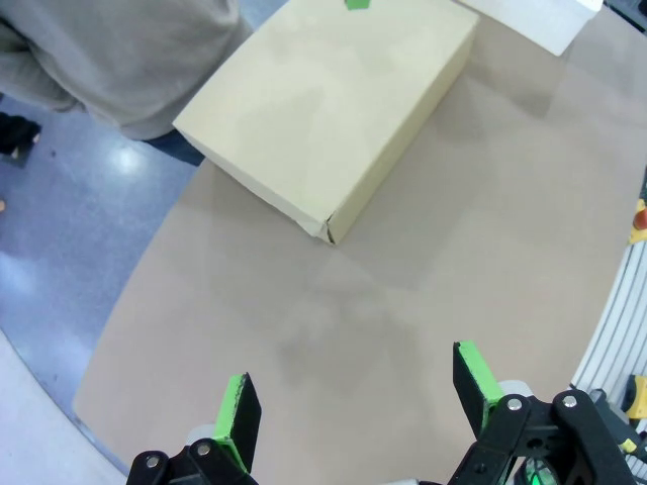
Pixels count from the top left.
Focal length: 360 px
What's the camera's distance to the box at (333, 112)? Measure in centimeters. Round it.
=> Maybe 36 cm.
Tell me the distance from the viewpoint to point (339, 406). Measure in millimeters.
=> Estimated at 430 mm.
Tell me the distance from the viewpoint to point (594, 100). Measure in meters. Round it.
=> 0.46 m.
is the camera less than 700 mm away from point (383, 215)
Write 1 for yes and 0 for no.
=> 1
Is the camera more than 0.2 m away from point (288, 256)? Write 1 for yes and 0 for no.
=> 1
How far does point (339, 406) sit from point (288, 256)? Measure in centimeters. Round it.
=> Estimated: 20 cm.
